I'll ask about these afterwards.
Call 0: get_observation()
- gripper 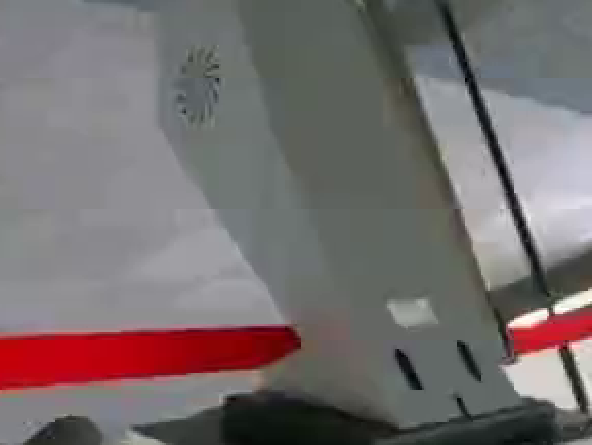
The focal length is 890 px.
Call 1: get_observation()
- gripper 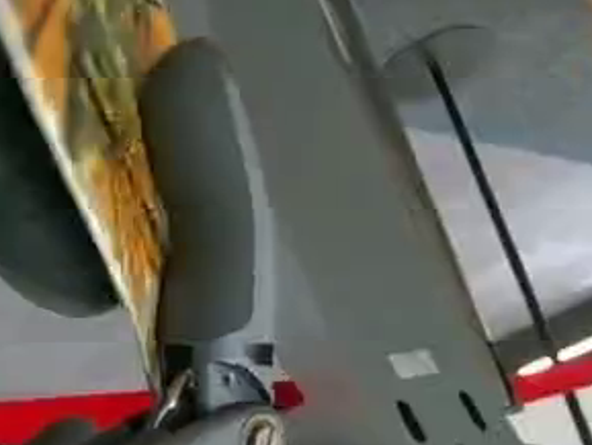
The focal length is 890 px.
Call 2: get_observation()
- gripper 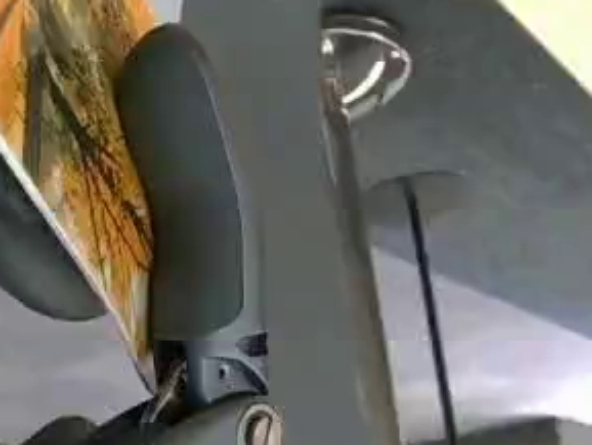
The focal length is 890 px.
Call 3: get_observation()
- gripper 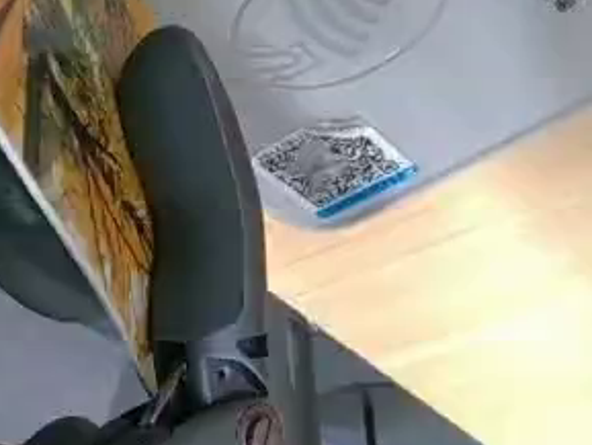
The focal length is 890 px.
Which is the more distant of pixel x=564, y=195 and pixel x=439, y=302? Pixel x=439, y=302
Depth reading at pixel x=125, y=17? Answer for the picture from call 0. 180 centimetres
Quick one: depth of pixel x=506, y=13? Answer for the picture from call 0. 229 centimetres
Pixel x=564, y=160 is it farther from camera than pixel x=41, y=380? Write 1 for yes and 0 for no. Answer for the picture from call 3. 0
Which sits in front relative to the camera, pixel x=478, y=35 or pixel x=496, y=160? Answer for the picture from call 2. Pixel x=478, y=35
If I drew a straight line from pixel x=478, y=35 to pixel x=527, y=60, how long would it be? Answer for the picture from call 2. 15 centimetres
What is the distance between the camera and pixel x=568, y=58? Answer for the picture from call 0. 264 centimetres
